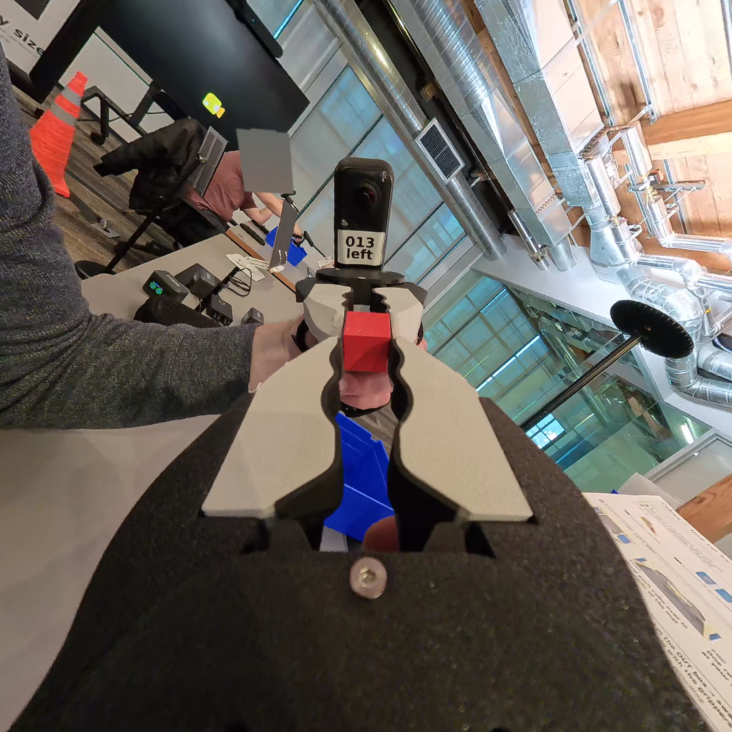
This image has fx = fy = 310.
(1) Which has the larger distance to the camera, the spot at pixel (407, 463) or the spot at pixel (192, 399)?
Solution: the spot at pixel (192, 399)
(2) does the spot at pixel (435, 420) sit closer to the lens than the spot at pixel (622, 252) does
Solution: yes
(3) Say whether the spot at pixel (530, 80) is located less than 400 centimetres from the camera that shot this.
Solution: yes
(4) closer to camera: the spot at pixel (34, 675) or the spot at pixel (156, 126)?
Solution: the spot at pixel (34, 675)
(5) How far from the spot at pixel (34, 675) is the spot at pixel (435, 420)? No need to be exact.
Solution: 34 centimetres
